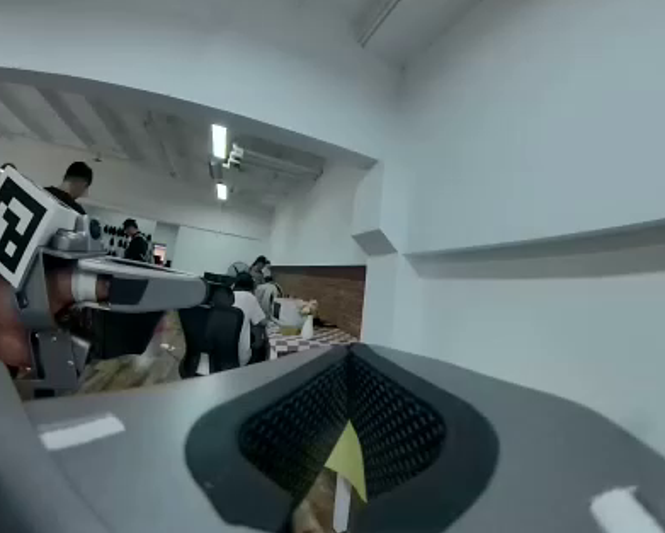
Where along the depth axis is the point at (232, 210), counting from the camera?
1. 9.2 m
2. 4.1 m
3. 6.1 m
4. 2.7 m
3

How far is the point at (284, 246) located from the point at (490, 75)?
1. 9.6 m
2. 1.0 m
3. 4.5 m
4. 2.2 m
3

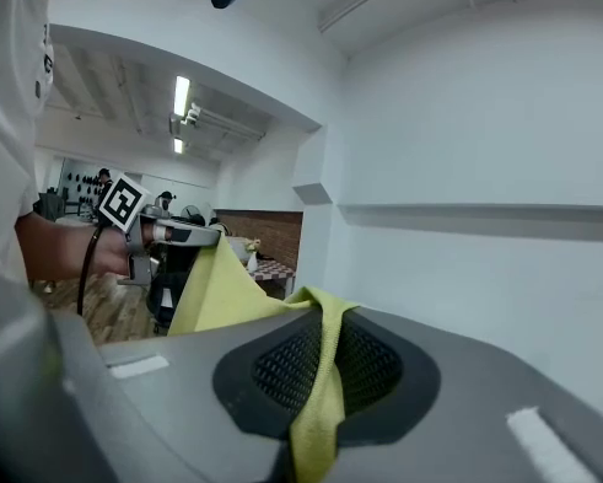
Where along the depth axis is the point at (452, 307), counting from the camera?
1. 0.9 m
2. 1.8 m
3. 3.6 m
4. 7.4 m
1

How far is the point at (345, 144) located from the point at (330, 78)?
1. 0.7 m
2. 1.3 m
1

